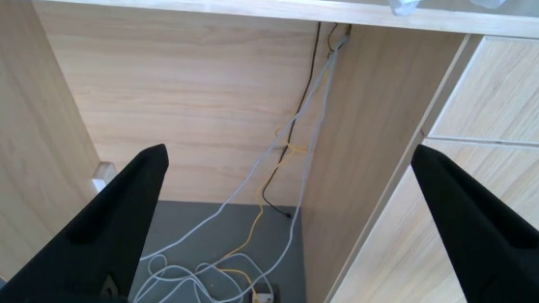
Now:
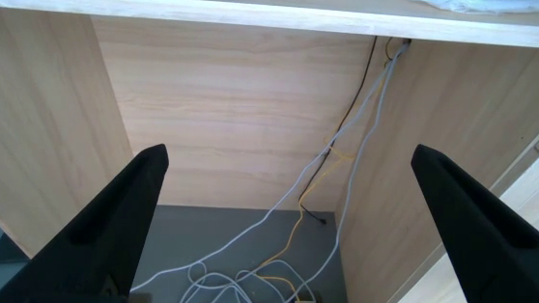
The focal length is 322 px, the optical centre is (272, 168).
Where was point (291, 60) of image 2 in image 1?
[237, 52]
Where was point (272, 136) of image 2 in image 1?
[229, 129]
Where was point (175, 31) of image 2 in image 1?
[120, 23]
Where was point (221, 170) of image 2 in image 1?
[183, 163]
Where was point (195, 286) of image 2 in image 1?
[154, 278]
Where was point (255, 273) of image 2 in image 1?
[215, 266]
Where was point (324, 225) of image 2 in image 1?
[289, 219]
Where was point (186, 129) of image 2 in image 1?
[144, 122]
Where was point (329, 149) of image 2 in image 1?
[287, 142]
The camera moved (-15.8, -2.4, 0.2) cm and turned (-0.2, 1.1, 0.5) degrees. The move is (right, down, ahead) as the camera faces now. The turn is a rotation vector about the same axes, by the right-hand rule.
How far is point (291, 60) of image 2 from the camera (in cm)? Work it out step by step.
In image 1: (237, 52)
Lens distortion: small
Without the rotation = (237, 52) rotated by (0.2, -1.1, -0.5) degrees = (230, 51)
Parallax in x = 230 - 291 = -61 px
Pixels from centre = 230 - 272 = -42 px
Depth = (focal length * move right - pixels from centre * move ahead) / parallax = (322 * (-15.8) - (-42) * 0.2) / (-61) = (-5087.6 - (-8.4)) / (-61) = -5079.2 / (-61) = 83.3 cm
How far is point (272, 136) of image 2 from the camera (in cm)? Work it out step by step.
In image 1: (229, 129)
Lens distortion: small
Without the rotation = (229, 129) rotated by (0.2, -1.1, -0.5) degrees = (222, 128)
Parallax in x = 222 - 272 = -50 px
Pixels from centre = 222 - 272 = -50 px
Depth = (focal length * move right - pixels from centre * move ahead) / parallax = (322 * (-15.8) - (-50) * 0.2) / (-50) = (-5087.6 - (-10)) / (-50) = -5077.6 / (-50) = 101.6 cm
